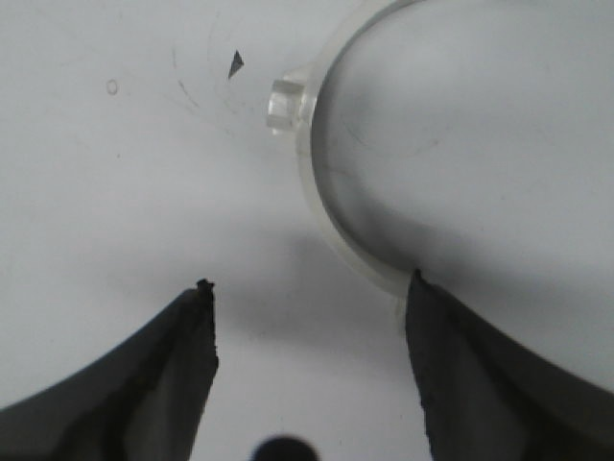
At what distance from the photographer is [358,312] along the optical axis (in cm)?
20.3

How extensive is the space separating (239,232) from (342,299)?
0.05 metres

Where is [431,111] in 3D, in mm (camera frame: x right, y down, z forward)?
(49, -39, 188)

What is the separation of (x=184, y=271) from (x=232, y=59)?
0.299 feet

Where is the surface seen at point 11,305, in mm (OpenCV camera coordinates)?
(-131, 43, 210)

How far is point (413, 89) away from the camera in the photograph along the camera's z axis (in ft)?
0.62

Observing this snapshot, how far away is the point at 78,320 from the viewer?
210 millimetres

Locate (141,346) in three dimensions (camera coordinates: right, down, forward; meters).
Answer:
(-0.031, 0.026, 0.090)

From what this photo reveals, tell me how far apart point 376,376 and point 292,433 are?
4.7 cm

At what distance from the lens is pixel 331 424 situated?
0.694 ft

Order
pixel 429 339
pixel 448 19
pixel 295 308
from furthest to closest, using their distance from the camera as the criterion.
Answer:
pixel 295 308
pixel 448 19
pixel 429 339

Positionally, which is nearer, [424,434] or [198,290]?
[198,290]

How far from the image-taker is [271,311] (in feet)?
0.67

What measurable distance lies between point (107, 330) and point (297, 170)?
0.11m

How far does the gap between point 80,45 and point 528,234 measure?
19.8 cm

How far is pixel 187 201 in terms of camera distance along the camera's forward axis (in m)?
0.20

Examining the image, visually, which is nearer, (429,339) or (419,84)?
(429,339)

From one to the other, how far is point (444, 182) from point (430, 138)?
1.9cm

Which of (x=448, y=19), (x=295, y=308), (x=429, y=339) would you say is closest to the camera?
(x=429, y=339)

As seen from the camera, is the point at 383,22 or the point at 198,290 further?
the point at 383,22

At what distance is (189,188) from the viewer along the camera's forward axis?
19.8cm

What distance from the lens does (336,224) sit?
19.7 cm

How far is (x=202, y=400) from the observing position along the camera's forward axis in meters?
0.11
